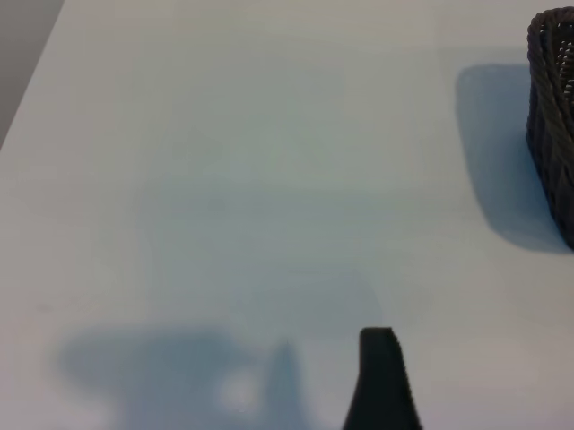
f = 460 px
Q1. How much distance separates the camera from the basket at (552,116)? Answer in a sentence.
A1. The basket at (552,116) lies at roughly 34.5cm from the camera.

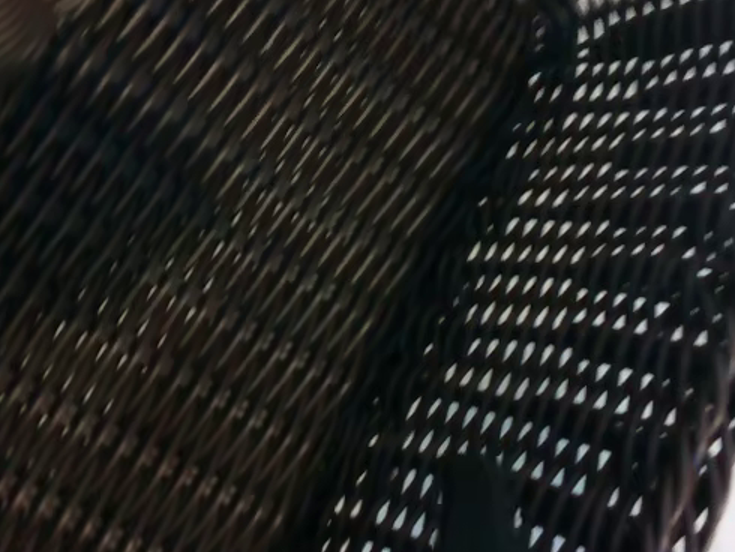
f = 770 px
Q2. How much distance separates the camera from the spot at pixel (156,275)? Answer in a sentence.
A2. The spot at pixel (156,275) lies at roughly 26.4cm from the camera.

